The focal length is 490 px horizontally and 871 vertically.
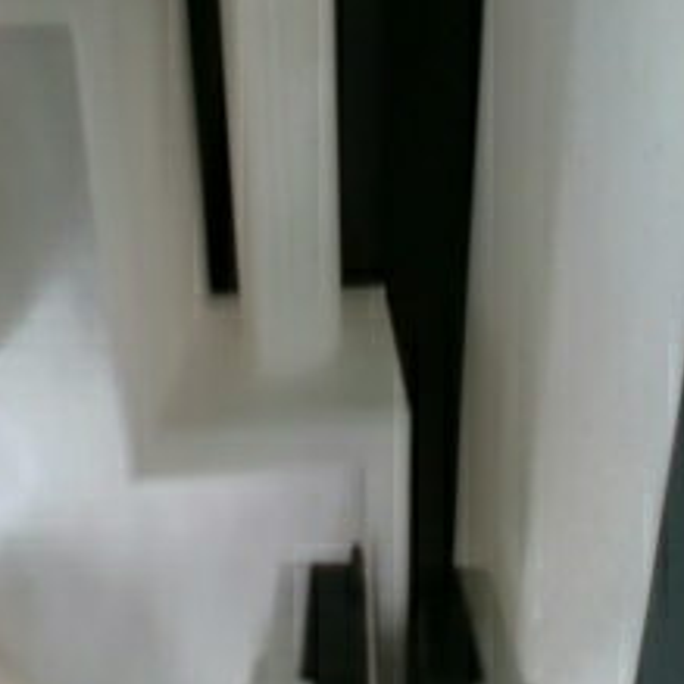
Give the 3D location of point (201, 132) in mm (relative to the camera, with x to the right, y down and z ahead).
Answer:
(-27, -23, 95)

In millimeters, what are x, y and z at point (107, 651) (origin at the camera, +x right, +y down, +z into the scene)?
(-55, 41, 117)

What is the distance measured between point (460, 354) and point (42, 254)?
8.2 cm

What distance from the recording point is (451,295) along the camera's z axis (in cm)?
9.2

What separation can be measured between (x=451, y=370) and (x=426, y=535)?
22mm

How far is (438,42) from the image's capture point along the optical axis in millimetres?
83

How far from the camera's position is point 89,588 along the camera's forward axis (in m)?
0.113

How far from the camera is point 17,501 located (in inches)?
4.26

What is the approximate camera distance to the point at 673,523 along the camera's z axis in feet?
0.354

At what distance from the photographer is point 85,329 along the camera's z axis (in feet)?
0.331

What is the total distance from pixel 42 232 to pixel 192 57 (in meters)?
0.035

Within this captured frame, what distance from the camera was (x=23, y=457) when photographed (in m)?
0.106

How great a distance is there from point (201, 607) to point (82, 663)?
2.9 cm

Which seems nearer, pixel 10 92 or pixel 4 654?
pixel 10 92

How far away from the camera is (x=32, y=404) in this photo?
0.104m

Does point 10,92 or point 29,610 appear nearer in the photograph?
point 10,92

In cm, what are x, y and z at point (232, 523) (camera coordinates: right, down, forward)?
(-2.5, 2.3, 11.1)

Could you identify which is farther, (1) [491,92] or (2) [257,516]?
(2) [257,516]

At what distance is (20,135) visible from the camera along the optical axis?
0.306 ft

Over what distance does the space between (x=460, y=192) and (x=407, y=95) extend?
0.046 feet

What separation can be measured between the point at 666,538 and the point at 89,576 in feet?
0.423
